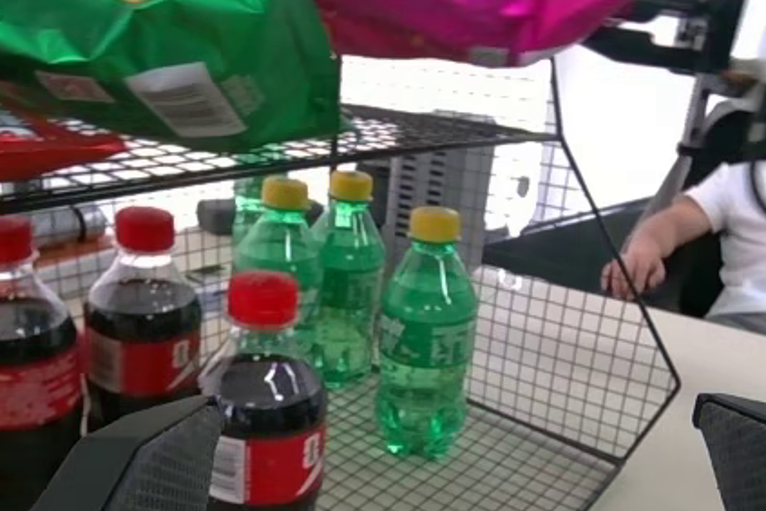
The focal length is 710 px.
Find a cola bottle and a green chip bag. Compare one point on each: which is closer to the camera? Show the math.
Cola bottle: at (143, 308), depth: about 34.2 cm
Green chip bag: at (160, 46), depth: about 16.4 cm
Comparison: 16.4 < 34.2
Closer: green chip bag
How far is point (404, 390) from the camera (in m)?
0.425
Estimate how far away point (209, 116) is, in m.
0.190
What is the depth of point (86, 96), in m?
0.173
